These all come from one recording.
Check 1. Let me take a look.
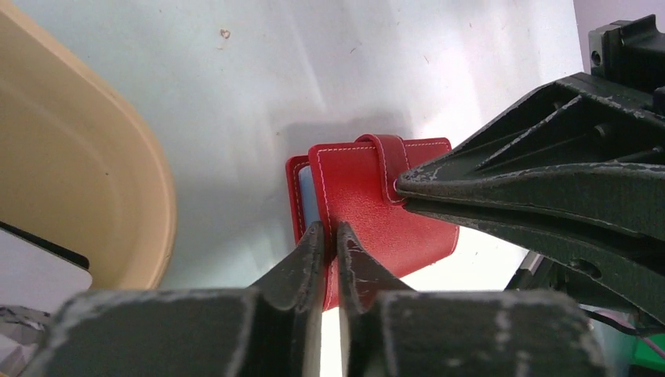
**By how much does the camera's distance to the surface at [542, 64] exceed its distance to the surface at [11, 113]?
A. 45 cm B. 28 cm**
B

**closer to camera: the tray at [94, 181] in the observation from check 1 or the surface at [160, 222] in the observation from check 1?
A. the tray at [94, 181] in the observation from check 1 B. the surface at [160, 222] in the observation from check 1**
B

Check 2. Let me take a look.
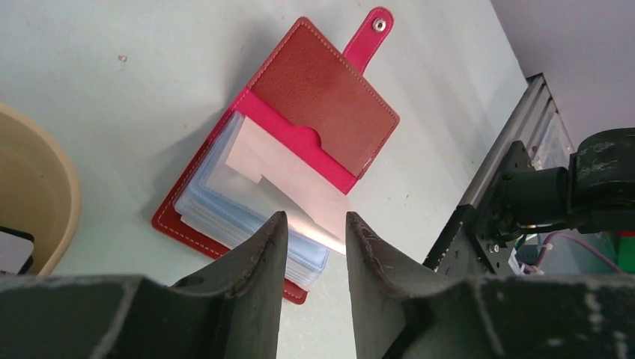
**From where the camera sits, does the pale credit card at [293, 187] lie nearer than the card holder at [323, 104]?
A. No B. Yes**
B

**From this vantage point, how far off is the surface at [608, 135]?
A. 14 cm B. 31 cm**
B

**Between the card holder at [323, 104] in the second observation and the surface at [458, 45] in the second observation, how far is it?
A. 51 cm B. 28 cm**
B

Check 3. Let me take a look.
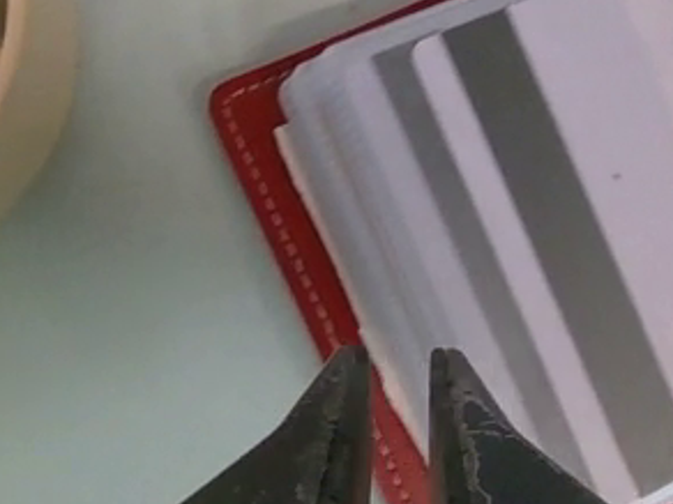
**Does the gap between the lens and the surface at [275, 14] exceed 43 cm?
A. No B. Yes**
A

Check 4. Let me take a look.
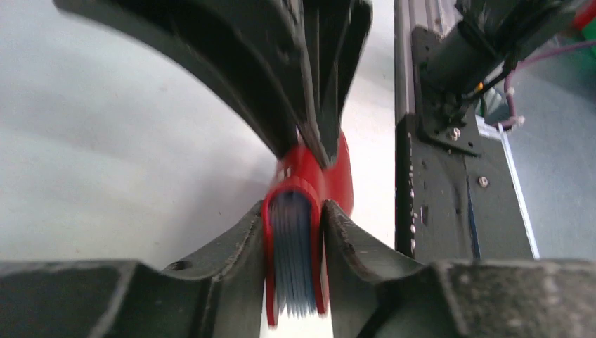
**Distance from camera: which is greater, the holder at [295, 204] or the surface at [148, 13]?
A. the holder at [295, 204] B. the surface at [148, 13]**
A

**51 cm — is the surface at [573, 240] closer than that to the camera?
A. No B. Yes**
B

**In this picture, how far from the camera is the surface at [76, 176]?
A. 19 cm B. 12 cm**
A

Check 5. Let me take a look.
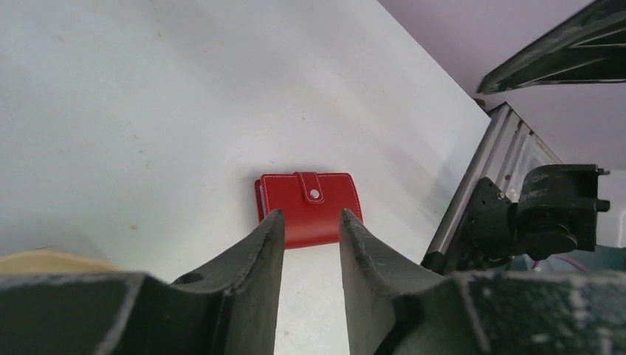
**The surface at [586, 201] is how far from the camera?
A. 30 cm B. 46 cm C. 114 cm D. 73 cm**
A

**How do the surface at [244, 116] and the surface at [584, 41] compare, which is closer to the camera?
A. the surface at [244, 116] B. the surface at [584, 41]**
B

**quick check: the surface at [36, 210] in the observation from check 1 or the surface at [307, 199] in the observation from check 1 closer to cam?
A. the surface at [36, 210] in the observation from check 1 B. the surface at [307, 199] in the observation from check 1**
A

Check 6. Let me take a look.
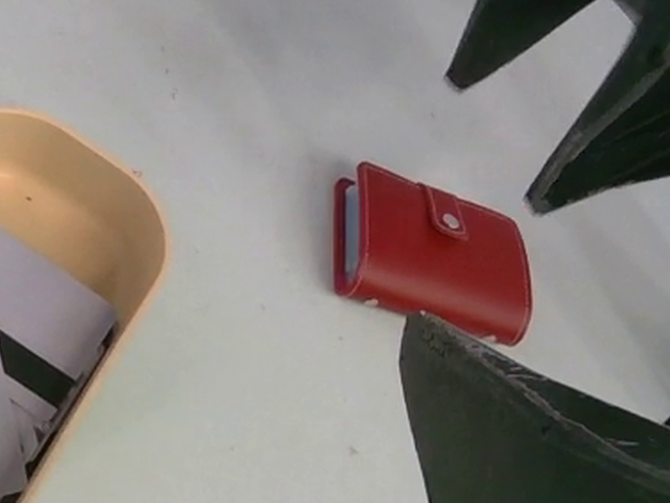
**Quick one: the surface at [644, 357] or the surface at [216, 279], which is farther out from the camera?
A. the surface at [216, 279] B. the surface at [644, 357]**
B

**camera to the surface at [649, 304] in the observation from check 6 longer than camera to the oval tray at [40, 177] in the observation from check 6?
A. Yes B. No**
A

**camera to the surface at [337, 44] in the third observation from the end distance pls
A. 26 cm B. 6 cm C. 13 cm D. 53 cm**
C

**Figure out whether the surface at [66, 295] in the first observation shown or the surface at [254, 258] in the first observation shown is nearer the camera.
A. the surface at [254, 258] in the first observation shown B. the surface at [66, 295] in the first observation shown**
B

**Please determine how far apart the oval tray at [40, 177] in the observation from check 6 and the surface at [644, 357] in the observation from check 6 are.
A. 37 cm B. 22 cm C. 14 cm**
A

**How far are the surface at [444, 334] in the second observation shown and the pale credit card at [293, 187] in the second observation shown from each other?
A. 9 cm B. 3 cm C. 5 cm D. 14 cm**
D

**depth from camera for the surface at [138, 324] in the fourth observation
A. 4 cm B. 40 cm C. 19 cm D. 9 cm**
A

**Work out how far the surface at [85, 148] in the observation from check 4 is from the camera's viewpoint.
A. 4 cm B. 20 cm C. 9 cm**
B

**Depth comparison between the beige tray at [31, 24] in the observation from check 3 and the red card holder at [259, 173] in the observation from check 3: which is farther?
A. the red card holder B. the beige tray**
A

